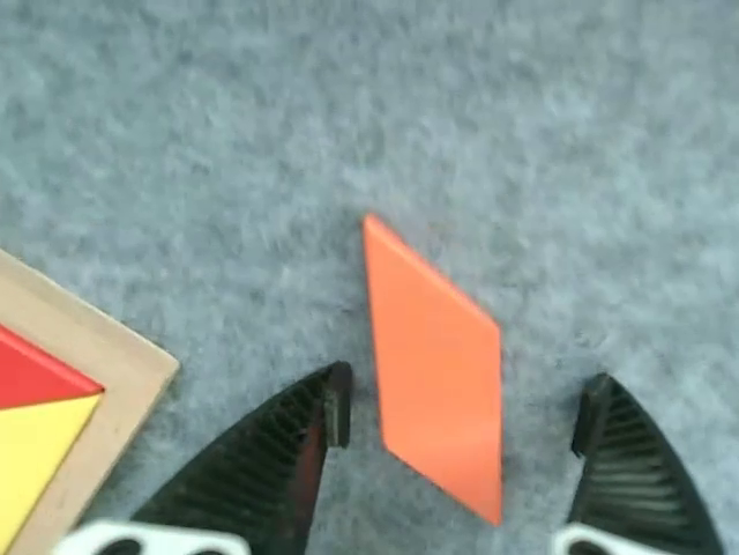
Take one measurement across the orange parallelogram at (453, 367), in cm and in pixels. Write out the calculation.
True size ≈ 2.5 cm
Edges: (377, 375), (500, 363)
Size in the image = √((500 − 377)² + (375 − 363)²) = 124 px
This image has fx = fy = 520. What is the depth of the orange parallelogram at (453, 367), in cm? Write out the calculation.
Distance = focal length × true size ÷ size in the image = 520 × 2.5 ÷ 124 = 10.5 cm
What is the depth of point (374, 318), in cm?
10.3
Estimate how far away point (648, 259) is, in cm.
10.8
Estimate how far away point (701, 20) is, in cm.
9.5
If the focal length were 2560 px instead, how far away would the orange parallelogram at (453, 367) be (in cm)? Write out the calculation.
Distance = focal length × true size ÷ size in the image = 2560 × 2.5 ÷ 124 = 51.6 cm
